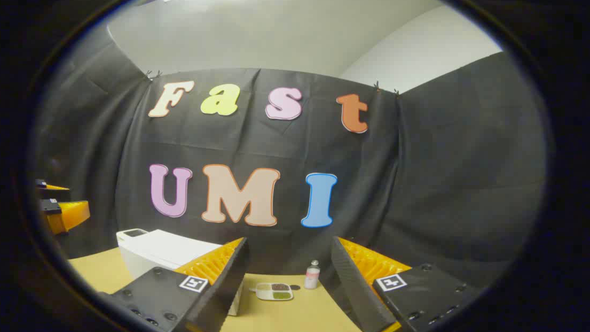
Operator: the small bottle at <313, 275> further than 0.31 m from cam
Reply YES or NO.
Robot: YES
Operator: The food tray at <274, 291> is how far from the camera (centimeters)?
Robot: about 56.0 cm
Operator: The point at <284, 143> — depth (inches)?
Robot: about 33.2 in
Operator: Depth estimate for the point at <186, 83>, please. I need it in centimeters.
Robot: about 82.1 cm
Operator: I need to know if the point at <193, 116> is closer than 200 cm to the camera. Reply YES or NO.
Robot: YES
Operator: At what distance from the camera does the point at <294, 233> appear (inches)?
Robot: about 30.3 in
